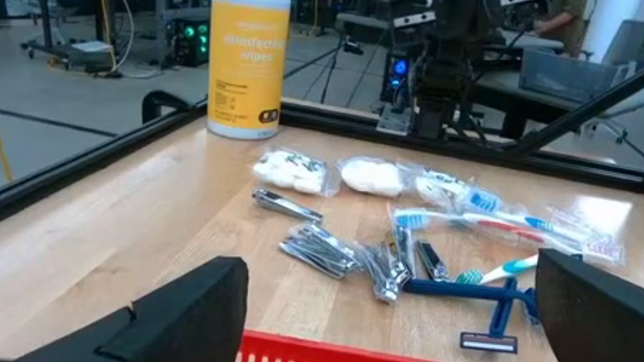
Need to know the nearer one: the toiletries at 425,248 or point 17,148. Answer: The toiletries at 425,248 are closer to the camera.
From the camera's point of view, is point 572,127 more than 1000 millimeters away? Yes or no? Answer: No
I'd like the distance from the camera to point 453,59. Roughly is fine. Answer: 664 millimeters.
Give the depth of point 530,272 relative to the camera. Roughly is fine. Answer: Somewhere near 431 millimeters.
